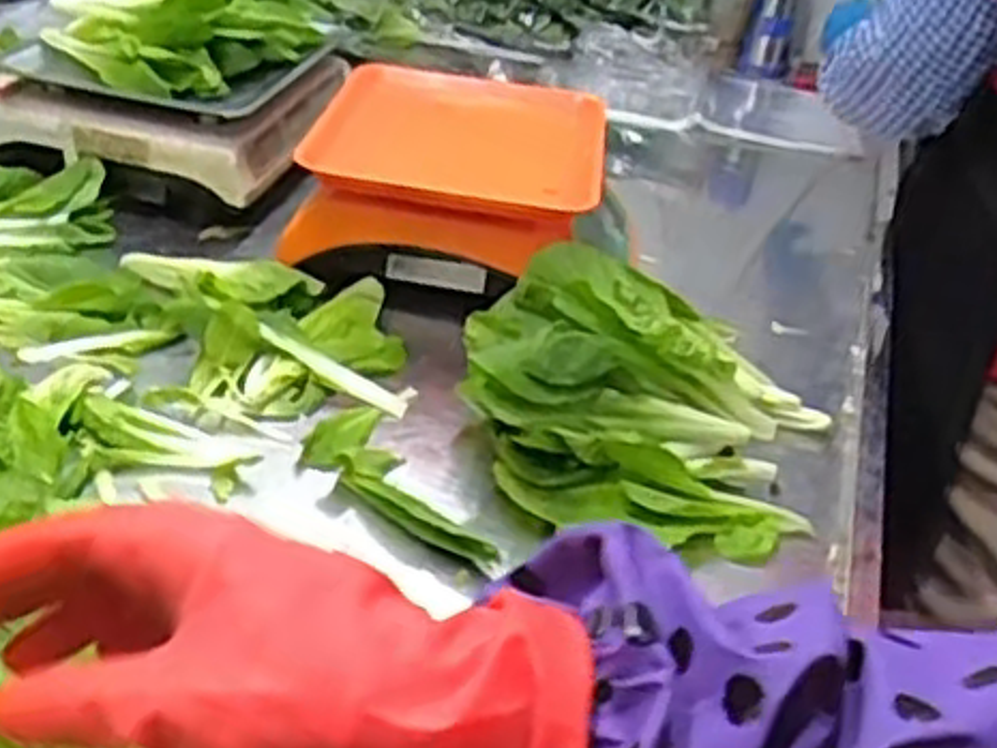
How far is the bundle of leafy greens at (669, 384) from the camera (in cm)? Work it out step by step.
Endpoints: (477, 417), (830, 417)
Actual size ~ 23.6 cm
Size in the image = 830 - 477 = 353 px
Focal length ~ 1240 px
Distance = focal length * actual size / size in the image = 1240 * 23.6 / 353 = 82.9 cm
